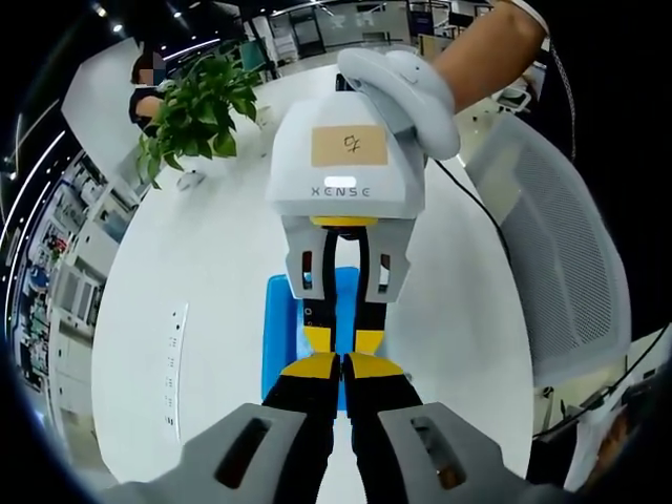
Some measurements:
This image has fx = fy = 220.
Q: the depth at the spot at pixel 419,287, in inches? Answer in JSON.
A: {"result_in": 11.6}
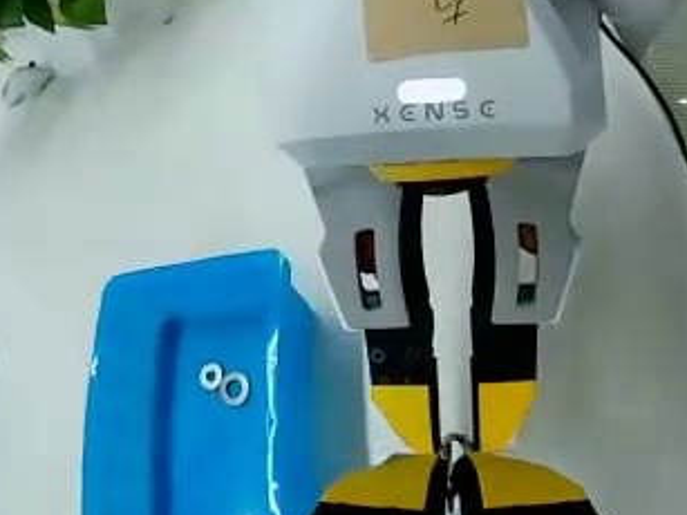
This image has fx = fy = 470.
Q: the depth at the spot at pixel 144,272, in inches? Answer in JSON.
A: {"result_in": 10.0}
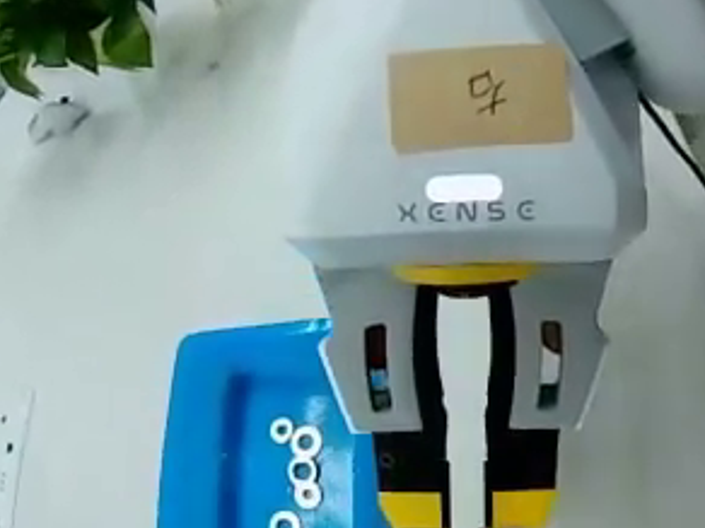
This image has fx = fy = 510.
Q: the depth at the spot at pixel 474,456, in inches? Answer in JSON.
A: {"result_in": 10.3}
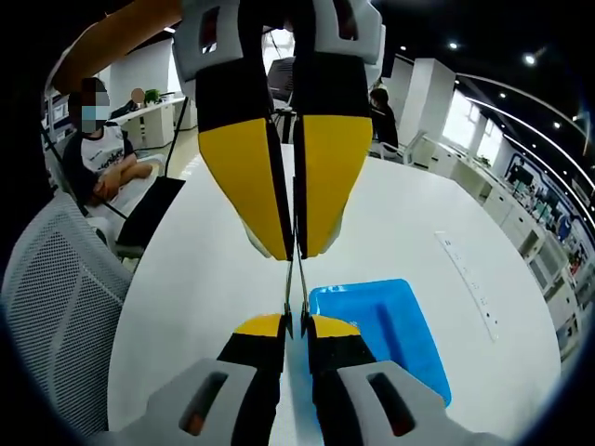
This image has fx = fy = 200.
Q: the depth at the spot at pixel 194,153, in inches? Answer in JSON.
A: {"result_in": 92.2}
